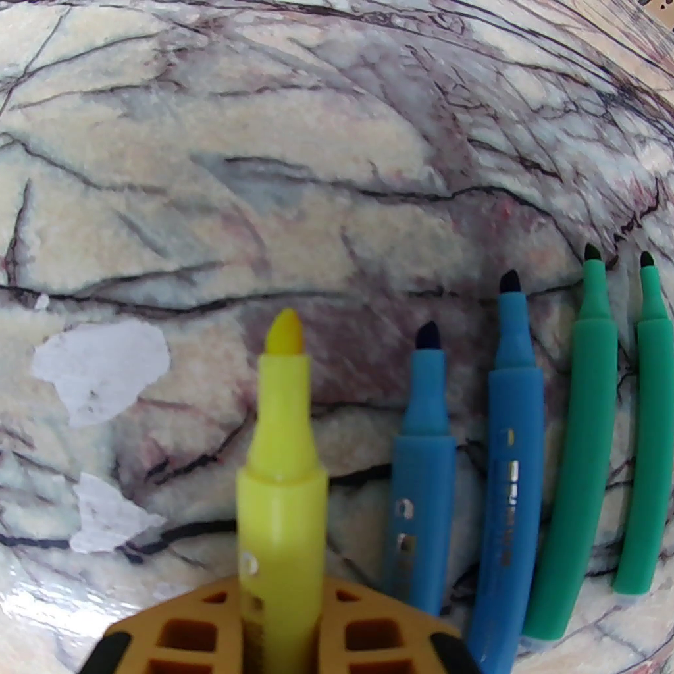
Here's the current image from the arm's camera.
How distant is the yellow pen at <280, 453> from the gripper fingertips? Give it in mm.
37 mm
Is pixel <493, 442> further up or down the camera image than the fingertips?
up
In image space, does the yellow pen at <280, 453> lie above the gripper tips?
yes
